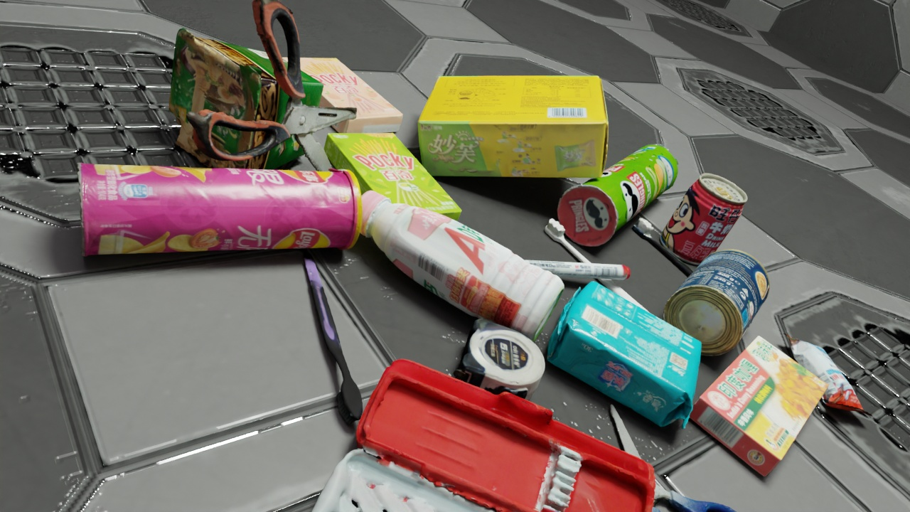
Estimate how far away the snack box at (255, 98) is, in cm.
64.0
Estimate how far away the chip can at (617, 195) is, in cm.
80.7
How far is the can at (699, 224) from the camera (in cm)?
78.4
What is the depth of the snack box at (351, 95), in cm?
81.7
